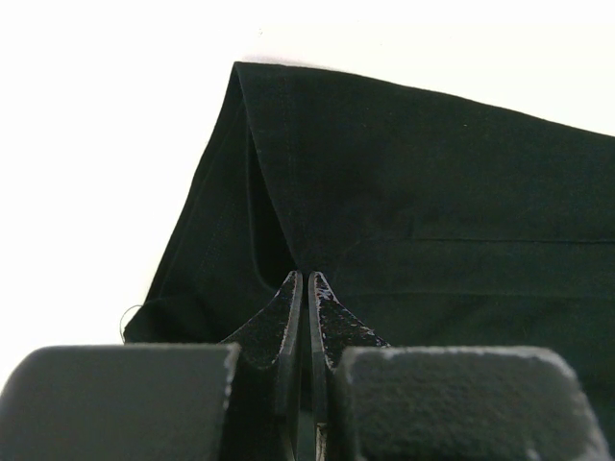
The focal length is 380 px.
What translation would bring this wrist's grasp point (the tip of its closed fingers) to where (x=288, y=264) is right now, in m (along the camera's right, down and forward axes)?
(-0.009, -0.002, 0.049)

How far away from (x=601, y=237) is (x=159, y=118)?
9.32 inches

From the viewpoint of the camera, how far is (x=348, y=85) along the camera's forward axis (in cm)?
18.1

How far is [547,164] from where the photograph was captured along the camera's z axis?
0.605 feet

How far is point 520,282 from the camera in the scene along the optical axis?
0.641ft

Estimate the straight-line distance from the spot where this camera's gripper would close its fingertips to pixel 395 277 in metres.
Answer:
0.068

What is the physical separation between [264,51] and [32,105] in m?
0.129

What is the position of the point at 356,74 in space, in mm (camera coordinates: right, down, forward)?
(24, -81, 187)

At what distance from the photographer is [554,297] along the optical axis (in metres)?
0.197

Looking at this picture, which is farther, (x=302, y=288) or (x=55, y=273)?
(x=55, y=273)

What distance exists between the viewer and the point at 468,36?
0.596 ft

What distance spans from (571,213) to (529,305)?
5.2 cm

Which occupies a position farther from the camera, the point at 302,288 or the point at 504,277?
the point at 504,277

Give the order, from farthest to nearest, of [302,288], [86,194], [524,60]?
[86,194] > [524,60] > [302,288]

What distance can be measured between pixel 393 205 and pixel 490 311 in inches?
3.10

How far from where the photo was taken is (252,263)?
0.199 m

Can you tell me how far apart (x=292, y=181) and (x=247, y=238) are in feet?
0.124

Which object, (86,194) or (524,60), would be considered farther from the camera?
(86,194)

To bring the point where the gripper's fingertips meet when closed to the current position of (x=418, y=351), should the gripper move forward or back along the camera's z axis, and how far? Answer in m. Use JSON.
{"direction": "back", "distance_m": 0.116}

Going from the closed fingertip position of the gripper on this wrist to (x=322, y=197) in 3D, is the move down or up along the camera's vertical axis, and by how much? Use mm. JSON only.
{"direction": "up", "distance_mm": 37}

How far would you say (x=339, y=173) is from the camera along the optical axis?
18.8 cm

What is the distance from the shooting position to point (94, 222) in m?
0.211

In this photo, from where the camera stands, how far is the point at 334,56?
0.613 ft

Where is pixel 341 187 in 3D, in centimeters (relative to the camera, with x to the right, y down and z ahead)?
(1.6, -2.4, 19.0)

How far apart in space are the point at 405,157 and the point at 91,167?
16.7 centimetres

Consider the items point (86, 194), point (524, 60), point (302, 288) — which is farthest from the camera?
point (86, 194)

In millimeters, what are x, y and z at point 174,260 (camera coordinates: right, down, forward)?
(-73, 13, 203)
